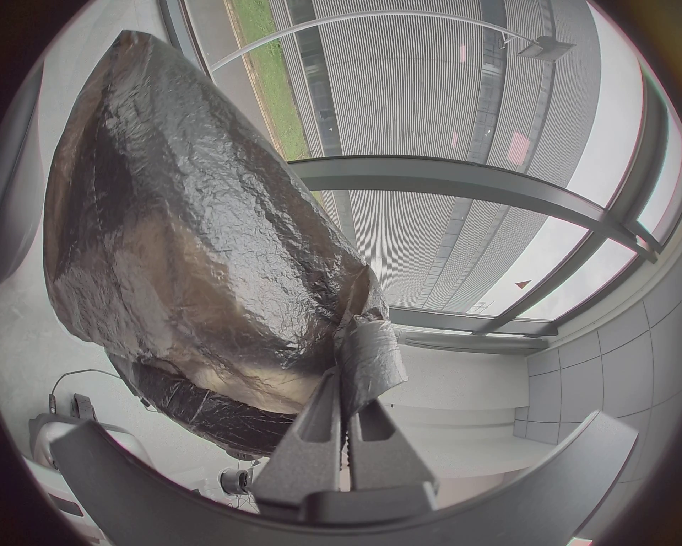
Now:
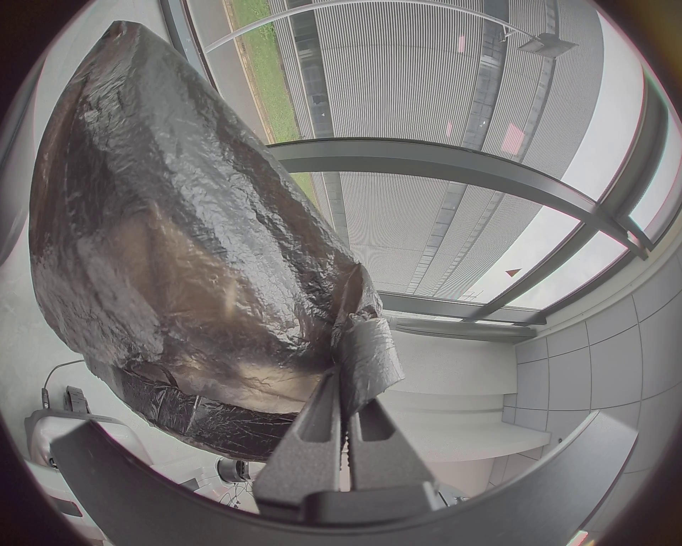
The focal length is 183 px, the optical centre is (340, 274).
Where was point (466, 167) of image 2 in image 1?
[473, 179]
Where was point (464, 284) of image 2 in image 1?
[473, 296]
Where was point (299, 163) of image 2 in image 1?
[309, 181]
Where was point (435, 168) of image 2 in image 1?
[442, 182]
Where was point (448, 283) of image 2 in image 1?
[457, 294]
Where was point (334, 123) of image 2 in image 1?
[341, 139]
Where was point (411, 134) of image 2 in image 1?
[418, 148]
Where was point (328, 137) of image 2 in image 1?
[337, 155]
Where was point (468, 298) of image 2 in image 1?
[478, 310]
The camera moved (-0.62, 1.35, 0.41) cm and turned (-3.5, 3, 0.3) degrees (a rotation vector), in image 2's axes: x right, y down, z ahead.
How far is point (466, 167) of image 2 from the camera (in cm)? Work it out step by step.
Match in image 1: (473, 179)
Lens distortion: too large to triangulate
Depth ≈ 51.3 cm
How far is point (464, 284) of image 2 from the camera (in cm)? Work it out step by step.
Match in image 1: (473, 296)
Lens distortion: too large to triangulate
Depth ≈ 141.2 cm
